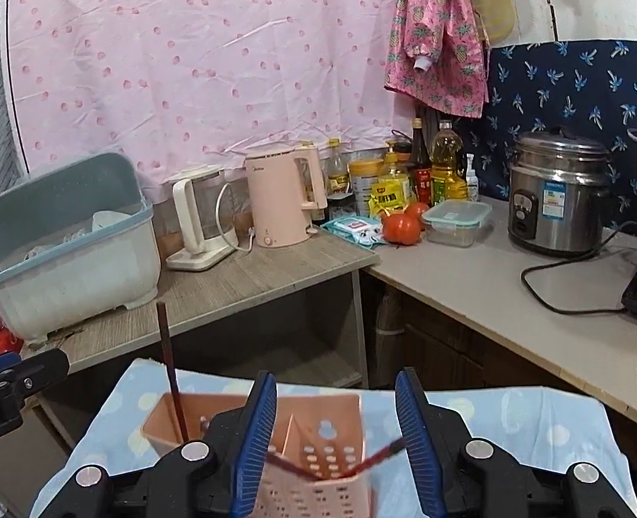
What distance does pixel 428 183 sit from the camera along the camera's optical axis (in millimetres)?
1083

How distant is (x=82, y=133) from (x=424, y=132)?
97.6cm

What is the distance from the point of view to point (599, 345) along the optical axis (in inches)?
16.55

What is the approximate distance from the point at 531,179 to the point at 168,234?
89.0 centimetres

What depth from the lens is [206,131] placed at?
0.902m

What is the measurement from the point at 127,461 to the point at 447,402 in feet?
1.402

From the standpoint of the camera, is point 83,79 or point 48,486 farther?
point 83,79

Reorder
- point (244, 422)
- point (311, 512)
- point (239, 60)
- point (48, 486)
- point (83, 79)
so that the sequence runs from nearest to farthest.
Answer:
point (244, 422) → point (311, 512) → point (48, 486) → point (83, 79) → point (239, 60)

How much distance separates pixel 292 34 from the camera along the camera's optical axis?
0.928 meters

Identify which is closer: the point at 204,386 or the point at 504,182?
the point at 204,386

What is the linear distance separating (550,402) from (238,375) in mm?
832

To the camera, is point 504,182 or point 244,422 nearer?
point 244,422

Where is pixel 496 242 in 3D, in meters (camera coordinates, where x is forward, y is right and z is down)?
(0.819, 0.430, -0.045)

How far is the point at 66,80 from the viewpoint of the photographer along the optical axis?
0.676 metres

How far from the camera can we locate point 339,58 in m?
1.038

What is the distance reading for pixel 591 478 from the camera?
53mm

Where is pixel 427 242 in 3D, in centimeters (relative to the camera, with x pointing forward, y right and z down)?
(87.5, 26.5, -4.3)

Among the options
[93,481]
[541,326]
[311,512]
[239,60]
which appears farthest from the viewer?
[239,60]

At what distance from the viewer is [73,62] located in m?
0.665

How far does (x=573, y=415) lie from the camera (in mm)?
332

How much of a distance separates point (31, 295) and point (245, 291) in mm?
443

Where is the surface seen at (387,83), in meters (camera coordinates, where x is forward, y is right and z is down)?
(1.001, 0.199, -0.530)

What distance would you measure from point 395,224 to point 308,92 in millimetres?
488
